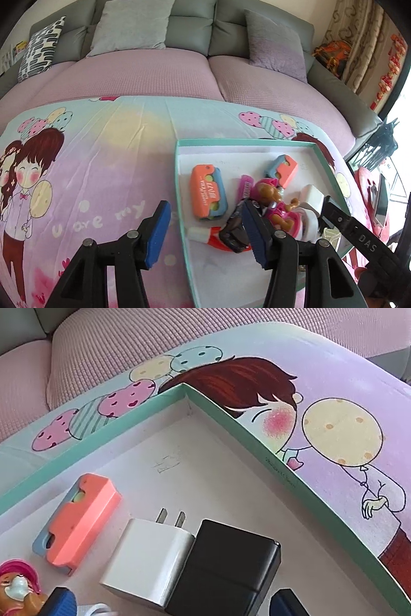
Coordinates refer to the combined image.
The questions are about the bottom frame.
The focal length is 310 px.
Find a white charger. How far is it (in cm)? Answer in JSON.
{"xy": [146, 560], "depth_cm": 15.8}
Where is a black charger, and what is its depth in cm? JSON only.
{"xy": [225, 580], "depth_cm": 13.8}
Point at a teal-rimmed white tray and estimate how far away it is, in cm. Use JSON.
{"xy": [315, 499], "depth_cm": 14.9}
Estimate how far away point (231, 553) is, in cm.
14.3
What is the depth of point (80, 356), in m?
0.446
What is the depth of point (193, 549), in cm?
15.1
